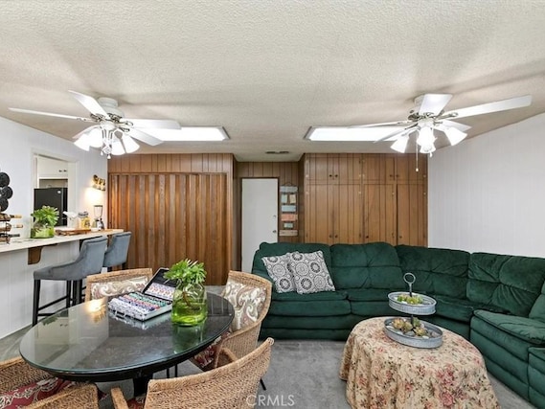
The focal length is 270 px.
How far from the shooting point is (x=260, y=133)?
3.59 meters

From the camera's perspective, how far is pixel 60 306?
3.58 meters

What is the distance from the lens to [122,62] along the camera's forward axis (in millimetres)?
1786

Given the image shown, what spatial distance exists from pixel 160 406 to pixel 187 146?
382 cm

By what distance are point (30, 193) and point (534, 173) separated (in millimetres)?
5779

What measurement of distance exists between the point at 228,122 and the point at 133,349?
8.04ft

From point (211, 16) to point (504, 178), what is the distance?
381 centimetres

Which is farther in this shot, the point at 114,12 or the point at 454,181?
the point at 454,181

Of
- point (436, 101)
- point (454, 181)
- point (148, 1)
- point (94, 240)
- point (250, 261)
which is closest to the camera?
point (148, 1)

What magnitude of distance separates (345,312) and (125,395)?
2098 millimetres

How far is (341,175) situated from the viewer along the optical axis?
4.93 metres

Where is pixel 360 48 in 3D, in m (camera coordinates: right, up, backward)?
(0.54, 0.96, -1.71)

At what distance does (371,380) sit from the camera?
184 cm

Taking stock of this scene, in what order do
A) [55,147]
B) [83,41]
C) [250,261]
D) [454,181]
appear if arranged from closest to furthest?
1. [83,41]
2. [55,147]
3. [454,181]
4. [250,261]

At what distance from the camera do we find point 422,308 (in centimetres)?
206

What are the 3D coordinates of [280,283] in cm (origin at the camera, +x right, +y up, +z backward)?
(8, -90, -314)

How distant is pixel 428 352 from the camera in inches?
72.9

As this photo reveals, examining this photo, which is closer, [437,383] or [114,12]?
[114,12]

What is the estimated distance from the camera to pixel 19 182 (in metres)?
3.04

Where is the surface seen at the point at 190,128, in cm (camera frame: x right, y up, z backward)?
(-103, 94, -337)

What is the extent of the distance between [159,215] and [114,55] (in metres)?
3.49

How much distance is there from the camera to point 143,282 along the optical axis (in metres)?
2.28

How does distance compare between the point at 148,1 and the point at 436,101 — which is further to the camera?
the point at 436,101
